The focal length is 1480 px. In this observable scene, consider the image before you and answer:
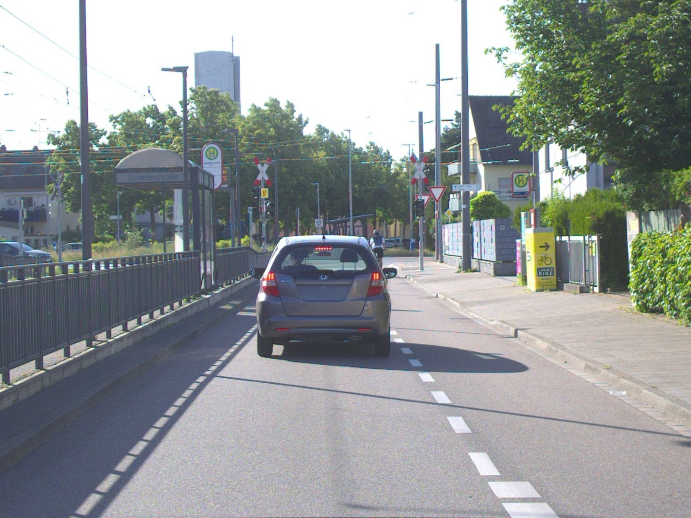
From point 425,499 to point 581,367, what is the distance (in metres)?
9.03

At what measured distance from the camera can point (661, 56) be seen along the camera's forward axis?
74.0ft

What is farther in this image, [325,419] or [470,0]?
[470,0]

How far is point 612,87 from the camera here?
23.8m

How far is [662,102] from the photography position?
2438 cm

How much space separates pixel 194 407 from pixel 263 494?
4338mm

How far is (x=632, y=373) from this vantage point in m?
15.2

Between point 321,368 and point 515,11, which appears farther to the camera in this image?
point 515,11

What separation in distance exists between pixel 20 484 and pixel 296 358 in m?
9.41

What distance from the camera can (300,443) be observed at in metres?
10.8

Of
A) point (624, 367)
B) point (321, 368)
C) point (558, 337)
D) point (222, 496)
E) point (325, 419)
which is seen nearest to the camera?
point (222, 496)

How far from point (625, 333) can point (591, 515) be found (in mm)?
12953

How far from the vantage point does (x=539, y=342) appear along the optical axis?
2128 centimetres

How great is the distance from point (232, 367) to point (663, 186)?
414 inches

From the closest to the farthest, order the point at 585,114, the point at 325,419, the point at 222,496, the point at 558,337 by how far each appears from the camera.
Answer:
the point at 222,496, the point at 325,419, the point at 558,337, the point at 585,114

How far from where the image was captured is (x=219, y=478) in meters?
9.21

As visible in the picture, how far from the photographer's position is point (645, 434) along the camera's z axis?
11.3 metres

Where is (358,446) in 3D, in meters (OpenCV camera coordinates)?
(0.09, 1.33, 10.55)

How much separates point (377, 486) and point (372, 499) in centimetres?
36

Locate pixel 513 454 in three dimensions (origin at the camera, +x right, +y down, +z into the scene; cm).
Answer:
(117, 135, 1029)

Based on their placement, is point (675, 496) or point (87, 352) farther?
point (87, 352)

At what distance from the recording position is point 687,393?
1313 cm

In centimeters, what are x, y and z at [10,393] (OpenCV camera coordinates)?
(-271, 108, 1197)
